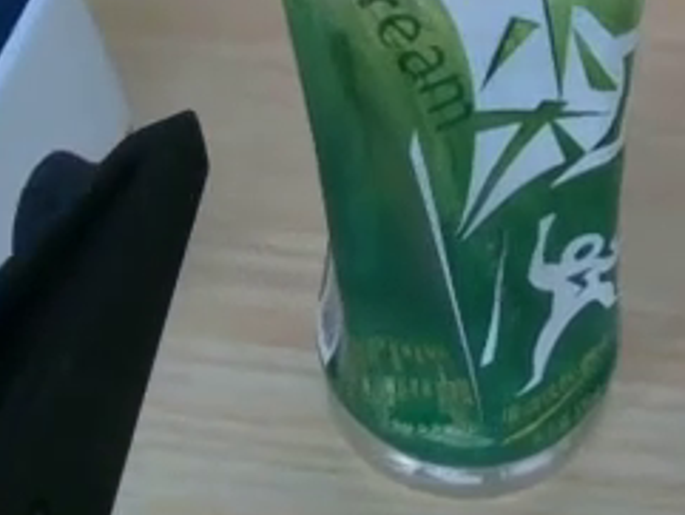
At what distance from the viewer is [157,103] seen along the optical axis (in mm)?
317

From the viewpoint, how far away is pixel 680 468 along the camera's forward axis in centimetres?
22.3

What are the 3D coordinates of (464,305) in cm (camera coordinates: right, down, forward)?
(2.1, 0.8, 15.9)

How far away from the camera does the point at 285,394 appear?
24.9 centimetres

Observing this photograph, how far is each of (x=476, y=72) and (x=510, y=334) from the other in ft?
0.206

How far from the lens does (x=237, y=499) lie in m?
0.234

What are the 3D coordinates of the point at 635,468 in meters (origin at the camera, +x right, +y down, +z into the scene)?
(0.071, 0.051, 0.225)

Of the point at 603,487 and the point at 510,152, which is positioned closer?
the point at 510,152

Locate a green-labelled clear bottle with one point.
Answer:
[484, 234]

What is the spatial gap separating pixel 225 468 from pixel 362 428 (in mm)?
38

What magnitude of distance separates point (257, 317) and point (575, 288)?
0.379 ft

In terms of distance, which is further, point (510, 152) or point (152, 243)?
point (510, 152)

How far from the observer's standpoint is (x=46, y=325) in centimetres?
9.2

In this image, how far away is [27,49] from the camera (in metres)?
0.238

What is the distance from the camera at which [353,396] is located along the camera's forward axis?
0.661 feet

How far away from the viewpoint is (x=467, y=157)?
13.0 cm

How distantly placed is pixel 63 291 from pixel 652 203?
0.698 feet

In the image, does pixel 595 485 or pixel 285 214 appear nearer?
pixel 595 485
